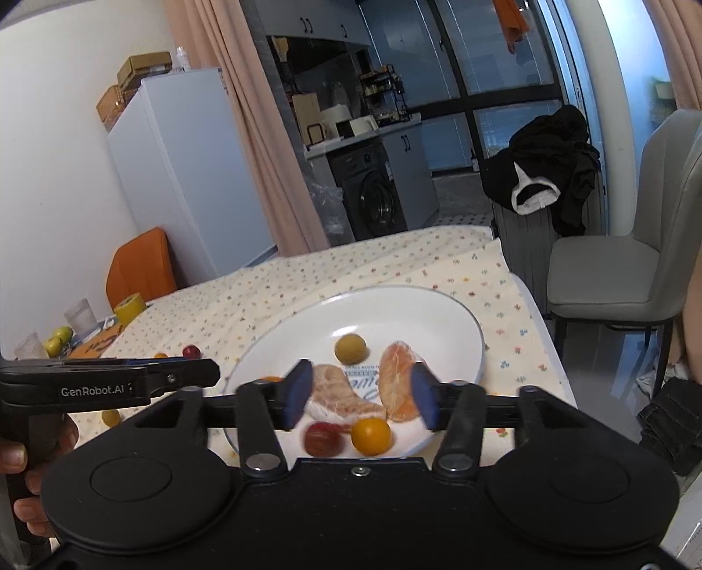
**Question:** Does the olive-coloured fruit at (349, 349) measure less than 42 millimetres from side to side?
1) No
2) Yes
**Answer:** 2) Yes

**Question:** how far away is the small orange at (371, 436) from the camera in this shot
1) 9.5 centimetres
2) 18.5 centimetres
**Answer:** 2) 18.5 centimetres

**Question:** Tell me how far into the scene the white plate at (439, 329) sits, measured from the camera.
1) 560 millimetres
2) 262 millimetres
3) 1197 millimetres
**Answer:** 2) 262 millimetres

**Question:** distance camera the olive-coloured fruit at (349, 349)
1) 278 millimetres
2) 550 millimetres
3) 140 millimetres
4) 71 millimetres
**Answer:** 1) 278 millimetres

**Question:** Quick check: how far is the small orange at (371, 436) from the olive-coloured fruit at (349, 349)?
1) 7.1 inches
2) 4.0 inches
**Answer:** 2) 4.0 inches

